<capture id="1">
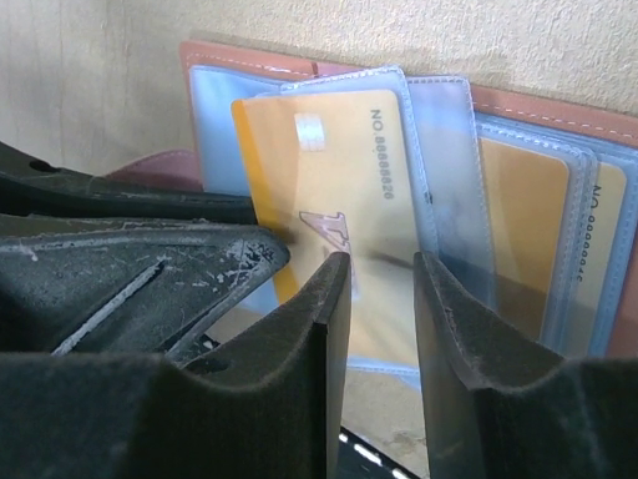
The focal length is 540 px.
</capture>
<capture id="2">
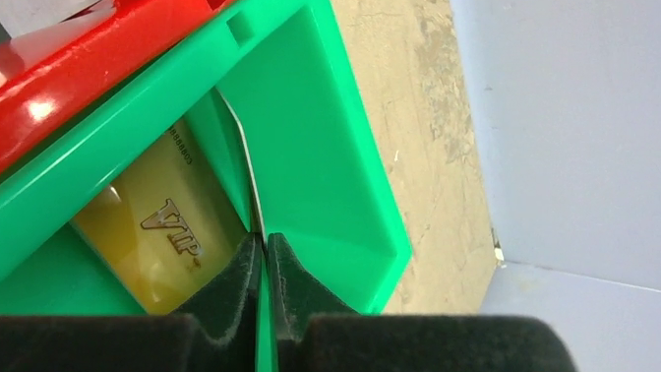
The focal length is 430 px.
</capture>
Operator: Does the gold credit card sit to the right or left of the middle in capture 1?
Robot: right
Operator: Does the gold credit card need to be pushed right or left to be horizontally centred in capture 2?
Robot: right
